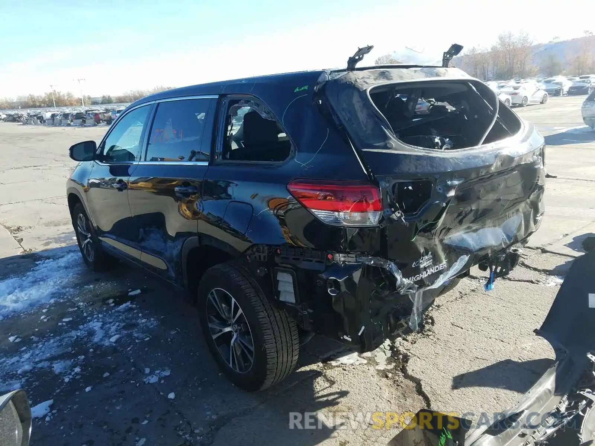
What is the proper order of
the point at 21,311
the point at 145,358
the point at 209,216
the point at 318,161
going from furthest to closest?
1. the point at 21,311
2. the point at 145,358
3. the point at 209,216
4. the point at 318,161

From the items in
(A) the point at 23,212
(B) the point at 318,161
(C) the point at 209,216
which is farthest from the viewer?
(A) the point at 23,212

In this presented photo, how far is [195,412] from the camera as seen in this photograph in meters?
2.73

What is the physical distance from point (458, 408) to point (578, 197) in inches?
230

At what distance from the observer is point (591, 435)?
2076mm

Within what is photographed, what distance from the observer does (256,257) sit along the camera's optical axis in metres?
2.50

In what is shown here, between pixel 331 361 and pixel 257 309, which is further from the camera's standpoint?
pixel 331 361

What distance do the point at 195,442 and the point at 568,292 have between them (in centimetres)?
226

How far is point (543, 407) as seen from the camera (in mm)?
2020

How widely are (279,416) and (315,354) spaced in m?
0.70

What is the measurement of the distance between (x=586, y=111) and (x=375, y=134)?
1522cm

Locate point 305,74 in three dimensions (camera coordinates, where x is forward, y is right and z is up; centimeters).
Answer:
(249, 4, 83)

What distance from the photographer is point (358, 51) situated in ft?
8.28

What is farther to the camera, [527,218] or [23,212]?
[23,212]

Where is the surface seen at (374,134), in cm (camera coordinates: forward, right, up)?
(225, 39, 45)

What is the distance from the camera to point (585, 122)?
574 inches

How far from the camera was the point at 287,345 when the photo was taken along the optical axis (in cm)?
262

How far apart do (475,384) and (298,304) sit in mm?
1387

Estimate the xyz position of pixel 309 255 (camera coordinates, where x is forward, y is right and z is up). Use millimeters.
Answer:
(2240, 59, -165)

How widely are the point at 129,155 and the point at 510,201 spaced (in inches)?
121

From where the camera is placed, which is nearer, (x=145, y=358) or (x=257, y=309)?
(x=257, y=309)

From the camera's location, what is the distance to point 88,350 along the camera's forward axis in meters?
3.49

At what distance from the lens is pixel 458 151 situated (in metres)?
2.46
